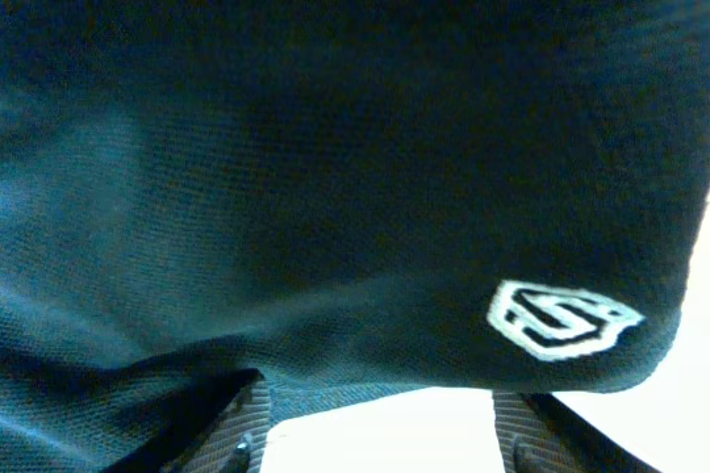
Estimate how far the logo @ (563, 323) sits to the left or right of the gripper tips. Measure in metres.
Right: 0.029 metres.
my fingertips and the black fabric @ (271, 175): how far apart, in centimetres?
5.6 centimetres.
